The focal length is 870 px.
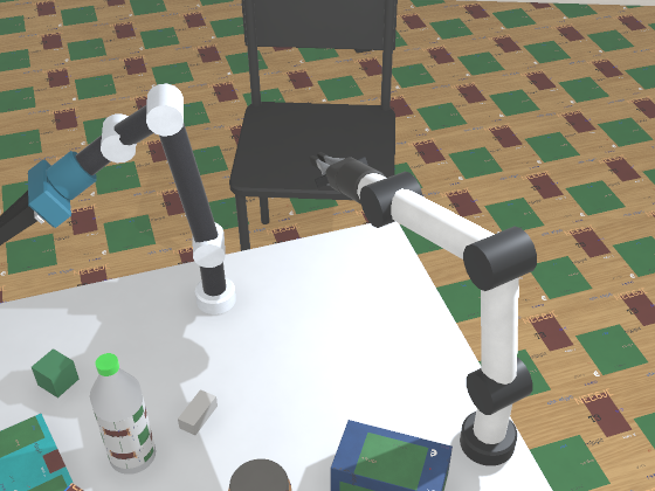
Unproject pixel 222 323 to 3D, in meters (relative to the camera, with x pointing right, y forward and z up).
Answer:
(-0.183, 1.528, -0.136)

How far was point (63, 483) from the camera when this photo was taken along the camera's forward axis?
1.27 metres

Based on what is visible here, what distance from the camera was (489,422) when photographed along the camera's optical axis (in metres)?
1.26

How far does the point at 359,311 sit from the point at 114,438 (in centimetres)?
49.7

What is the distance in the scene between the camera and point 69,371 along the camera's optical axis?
1.41 metres

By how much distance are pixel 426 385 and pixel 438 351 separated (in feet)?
0.25

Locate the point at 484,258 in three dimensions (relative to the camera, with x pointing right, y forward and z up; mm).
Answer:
(197, 1086, -17)

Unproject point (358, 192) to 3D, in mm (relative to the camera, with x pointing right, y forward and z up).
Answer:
(47, 1327, 81)

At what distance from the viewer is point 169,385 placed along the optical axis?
1.43m

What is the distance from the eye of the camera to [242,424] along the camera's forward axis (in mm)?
1368

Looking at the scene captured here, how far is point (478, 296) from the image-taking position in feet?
8.62

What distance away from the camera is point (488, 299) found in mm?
1135

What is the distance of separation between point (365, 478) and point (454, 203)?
6.030 ft

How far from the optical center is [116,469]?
1.30 metres

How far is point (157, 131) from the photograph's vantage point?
127.5 centimetres
